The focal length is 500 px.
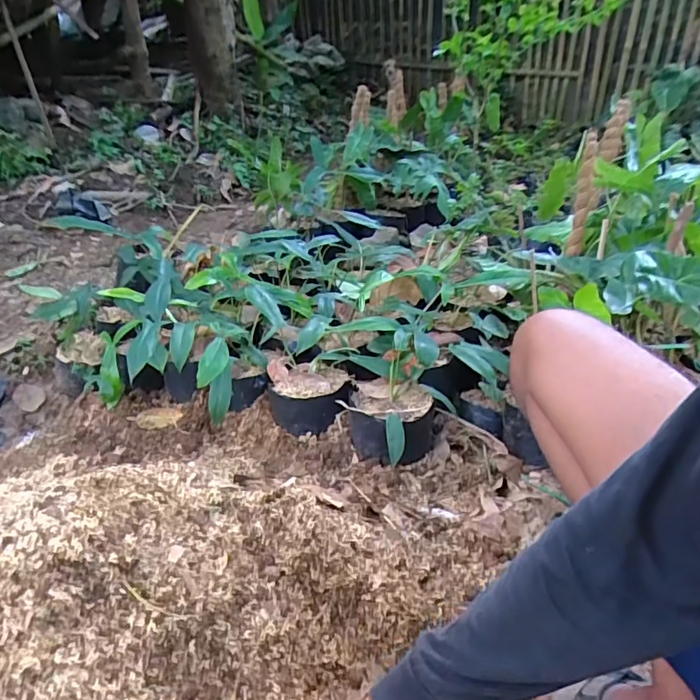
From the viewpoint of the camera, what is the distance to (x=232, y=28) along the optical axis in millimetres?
2295

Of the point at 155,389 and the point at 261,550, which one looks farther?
the point at 155,389

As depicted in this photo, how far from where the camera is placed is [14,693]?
0.501 metres

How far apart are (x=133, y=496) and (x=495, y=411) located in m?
0.662

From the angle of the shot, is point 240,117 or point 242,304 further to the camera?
point 240,117

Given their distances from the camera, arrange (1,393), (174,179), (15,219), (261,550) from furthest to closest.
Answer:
(174,179) > (15,219) > (1,393) > (261,550)

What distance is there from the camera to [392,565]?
72.7 cm

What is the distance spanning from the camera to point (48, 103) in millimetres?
2117

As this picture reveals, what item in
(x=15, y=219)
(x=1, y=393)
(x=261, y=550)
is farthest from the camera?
(x=15, y=219)

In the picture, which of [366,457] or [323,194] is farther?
[323,194]

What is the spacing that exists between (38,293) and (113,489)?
0.765 m

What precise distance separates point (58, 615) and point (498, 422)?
0.764 meters

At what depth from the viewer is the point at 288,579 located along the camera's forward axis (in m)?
0.695

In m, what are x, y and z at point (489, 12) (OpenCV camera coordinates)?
(0.372, -0.902, 1.349)

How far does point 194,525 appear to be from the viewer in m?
0.701

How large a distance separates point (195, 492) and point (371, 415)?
31.2 centimetres

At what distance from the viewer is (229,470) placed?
0.913 meters

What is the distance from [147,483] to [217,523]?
11.4 cm

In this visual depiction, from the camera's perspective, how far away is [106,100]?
2240mm

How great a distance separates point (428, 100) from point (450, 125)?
22.4 centimetres

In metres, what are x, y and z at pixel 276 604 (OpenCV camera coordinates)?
(-0.099, 0.342, 0.678)

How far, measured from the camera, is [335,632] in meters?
0.671

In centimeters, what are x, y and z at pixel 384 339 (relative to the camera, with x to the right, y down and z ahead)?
(7.1, -2.1, 103.4)
